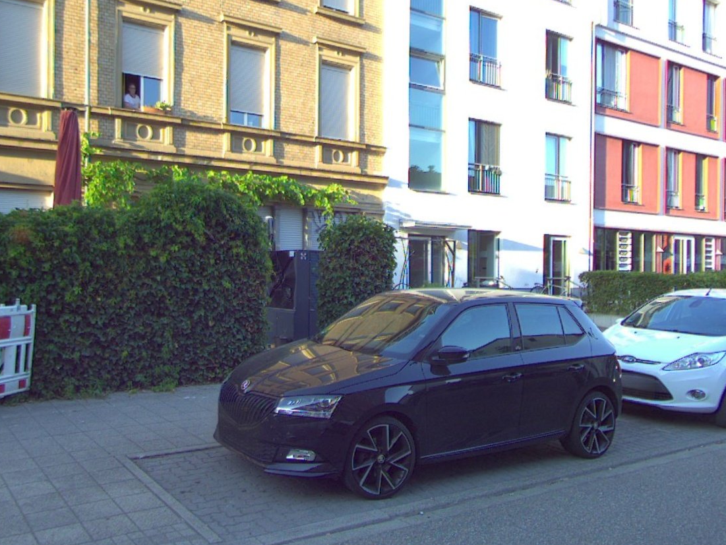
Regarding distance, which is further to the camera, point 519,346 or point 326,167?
point 326,167

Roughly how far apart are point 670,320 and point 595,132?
1982cm

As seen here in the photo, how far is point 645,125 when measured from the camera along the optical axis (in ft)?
94.6

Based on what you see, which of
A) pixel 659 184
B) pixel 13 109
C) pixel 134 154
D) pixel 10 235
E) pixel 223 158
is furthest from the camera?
pixel 659 184

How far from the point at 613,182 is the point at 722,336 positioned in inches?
812

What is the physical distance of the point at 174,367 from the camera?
838cm

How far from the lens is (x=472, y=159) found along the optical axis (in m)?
22.4

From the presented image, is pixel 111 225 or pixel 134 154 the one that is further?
pixel 134 154

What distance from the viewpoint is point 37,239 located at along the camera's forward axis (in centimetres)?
723

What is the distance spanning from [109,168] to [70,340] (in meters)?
7.60

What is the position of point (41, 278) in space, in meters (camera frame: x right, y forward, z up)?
(-3.82, 7.26, -0.08)

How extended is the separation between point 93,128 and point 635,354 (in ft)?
38.2

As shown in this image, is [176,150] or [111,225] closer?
[111,225]

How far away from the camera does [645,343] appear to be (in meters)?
8.08

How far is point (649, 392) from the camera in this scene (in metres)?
7.92

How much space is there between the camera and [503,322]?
19.3 feet

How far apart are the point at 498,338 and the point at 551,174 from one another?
20.3 meters

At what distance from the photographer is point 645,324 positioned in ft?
28.6

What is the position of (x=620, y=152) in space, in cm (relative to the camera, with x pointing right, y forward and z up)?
(1034, 2835, 471)

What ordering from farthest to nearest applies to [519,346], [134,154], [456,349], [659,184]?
[659,184], [134,154], [519,346], [456,349]

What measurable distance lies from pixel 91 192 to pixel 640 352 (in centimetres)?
1101

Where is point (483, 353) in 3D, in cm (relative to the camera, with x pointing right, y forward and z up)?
(97, 555, -64)

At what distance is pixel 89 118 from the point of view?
14.3m
